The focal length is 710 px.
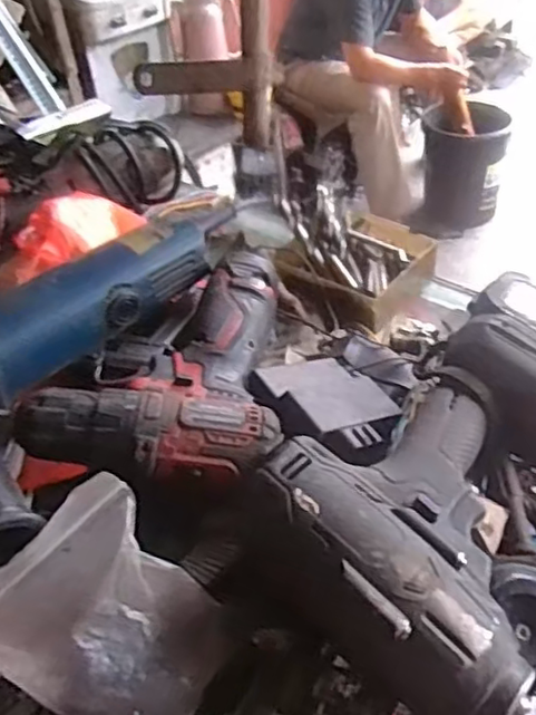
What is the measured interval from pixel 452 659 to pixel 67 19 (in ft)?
5.805

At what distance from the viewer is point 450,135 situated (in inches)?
90.88

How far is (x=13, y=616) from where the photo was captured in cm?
35.3

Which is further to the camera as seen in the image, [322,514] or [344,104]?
[344,104]

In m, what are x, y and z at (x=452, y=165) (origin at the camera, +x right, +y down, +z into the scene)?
(0.631, -0.653, 2.342)

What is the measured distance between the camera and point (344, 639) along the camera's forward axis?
0.323 meters

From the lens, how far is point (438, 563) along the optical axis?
327 mm

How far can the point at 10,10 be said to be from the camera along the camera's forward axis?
3.637 ft

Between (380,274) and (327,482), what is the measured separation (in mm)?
272

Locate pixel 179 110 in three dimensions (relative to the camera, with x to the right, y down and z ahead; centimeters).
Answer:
(-25.8, -72.9, 207.6)

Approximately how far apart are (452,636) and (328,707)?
0.298ft

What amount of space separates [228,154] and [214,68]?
149.3 centimetres

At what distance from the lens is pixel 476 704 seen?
0.305 m

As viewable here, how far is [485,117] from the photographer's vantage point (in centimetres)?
234.6

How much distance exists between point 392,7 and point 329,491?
2.376 m

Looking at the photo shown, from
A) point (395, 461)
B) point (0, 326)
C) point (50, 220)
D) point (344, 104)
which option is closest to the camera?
point (395, 461)

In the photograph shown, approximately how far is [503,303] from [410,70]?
191.2 centimetres

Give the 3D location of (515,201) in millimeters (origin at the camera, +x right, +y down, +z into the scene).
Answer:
(890, -562, 2466)

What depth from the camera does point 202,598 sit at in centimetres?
36.5

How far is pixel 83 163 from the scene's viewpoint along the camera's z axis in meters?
0.684

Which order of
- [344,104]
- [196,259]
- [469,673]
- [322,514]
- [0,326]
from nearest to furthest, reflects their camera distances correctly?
[469,673] < [322,514] < [0,326] < [196,259] < [344,104]

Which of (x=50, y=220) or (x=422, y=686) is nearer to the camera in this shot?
(x=422, y=686)

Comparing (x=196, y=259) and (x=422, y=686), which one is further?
(x=196, y=259)
